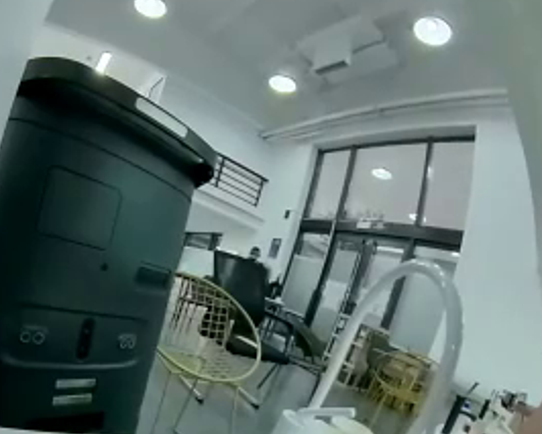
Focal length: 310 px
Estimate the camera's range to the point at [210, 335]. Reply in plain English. Looking through the camera, the point at [210, 335] is about 185.3 cm away.
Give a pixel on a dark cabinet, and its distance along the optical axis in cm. [82, 278], 48.9 cm
